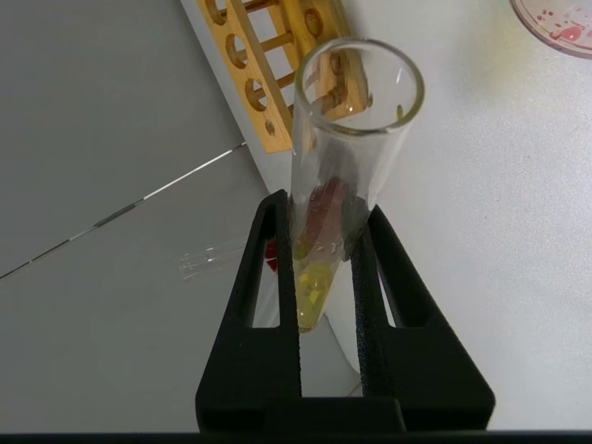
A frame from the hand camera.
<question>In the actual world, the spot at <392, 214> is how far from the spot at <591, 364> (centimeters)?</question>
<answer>around 18.1 cm</answer>
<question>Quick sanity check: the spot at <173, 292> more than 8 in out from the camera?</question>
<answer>yes</answer>
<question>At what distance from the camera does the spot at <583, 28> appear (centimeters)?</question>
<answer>around 17.2 cm</answer>
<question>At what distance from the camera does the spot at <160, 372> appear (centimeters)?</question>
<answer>around 45.8 cm</answer>
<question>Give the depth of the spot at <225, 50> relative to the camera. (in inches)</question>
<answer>around 10.3 in</answer>
